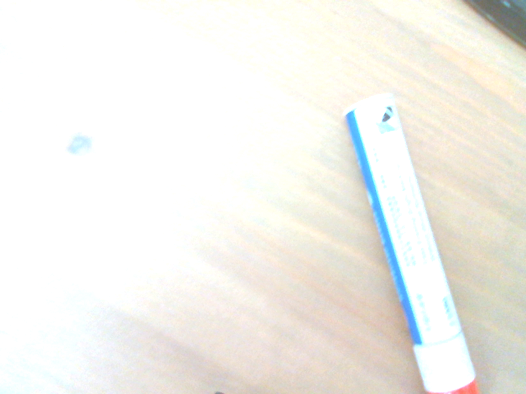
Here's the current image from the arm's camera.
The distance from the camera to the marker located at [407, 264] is 17.1 cm.
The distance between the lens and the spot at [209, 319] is 18.5 cm.
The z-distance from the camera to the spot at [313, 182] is 19.2 cm.
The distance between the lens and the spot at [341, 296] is 18.8 cm.
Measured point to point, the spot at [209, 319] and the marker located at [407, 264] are 7.4 cm apart.
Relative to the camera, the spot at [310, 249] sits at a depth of 18.9 cm.
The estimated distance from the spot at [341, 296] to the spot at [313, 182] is 4.5 cm.
